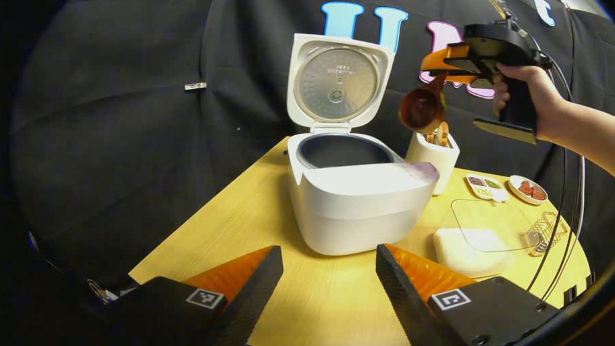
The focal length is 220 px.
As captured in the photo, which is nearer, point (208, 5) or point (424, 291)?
point (424, 291)

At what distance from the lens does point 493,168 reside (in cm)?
72.0

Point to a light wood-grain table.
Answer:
(325, 302)

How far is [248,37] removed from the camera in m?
0.688

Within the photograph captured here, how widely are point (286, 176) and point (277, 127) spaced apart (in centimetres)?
35.4

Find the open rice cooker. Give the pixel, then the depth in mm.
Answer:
(352, 201), 269 mm

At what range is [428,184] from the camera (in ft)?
0.927

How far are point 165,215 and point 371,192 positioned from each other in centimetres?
89.9

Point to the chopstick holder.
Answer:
(432, 159)

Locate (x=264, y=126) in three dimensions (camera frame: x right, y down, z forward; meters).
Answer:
(-0.183, -0.219, 0.883)

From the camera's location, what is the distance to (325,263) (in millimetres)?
357

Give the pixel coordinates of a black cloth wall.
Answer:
(150, 106)

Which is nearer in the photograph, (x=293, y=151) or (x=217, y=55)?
(x=293, y=151)

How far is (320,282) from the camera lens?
319mm

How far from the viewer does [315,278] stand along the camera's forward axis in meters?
0.325

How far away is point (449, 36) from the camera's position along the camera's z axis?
1.679ft

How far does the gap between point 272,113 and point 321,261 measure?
2.271ft

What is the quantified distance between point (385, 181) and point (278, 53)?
717mm

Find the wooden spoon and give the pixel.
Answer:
(423, 108)

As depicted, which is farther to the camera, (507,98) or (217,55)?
(217,55)

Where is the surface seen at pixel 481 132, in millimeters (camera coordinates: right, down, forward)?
(723, -169, 667)

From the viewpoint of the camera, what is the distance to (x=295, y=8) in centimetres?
60.4
